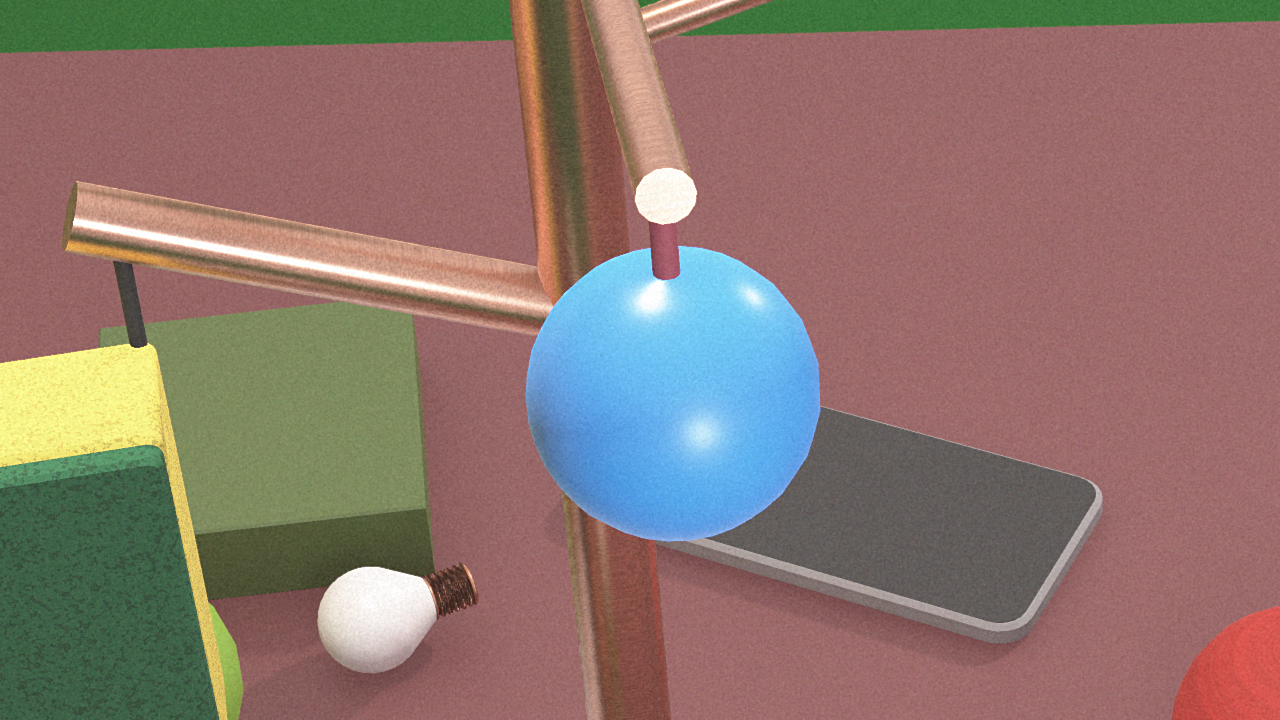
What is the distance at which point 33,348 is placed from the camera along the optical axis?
47.32 inches

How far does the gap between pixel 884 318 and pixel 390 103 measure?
0.22 meters

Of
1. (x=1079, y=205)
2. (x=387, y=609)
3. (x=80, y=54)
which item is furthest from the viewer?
(x=80, y=54)

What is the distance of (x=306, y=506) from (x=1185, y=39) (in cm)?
40.4

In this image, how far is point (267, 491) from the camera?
109.1 cm

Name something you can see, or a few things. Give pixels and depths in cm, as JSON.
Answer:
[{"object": "ball", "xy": [673, 395], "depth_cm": 46.0}, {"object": "box", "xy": [297, 443], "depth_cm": 110.8}]

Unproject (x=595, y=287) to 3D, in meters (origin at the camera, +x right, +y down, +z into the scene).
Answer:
(-0.006, -0.010, 0.471)

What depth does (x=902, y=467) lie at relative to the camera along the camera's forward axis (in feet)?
3.64

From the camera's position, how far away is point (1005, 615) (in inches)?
41.54

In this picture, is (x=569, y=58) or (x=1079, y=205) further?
(x=1079, y=205)

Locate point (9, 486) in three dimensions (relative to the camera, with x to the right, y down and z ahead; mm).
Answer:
(-117, 24, 661)

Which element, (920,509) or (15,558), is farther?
(920,509)

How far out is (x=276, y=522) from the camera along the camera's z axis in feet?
3.54

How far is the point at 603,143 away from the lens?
2.189 ft

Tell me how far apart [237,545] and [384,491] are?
48 millimetres

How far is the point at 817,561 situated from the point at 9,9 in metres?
2.15

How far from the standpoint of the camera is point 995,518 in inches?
42.88

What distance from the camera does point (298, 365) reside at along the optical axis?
113.8 centimetres
